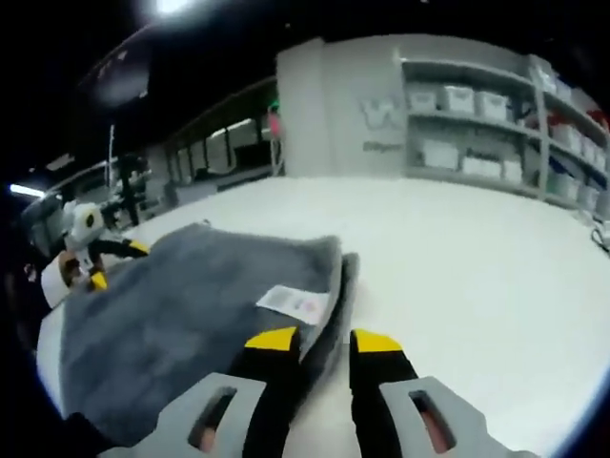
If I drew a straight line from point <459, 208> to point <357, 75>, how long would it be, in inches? 94.1 inches
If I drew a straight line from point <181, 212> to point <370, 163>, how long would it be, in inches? 86.3 inches
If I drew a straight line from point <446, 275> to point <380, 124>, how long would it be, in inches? 93.8 inches
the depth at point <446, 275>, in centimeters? 17.6 centimeters
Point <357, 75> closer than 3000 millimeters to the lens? Yes
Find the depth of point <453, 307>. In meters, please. 0.135 meters
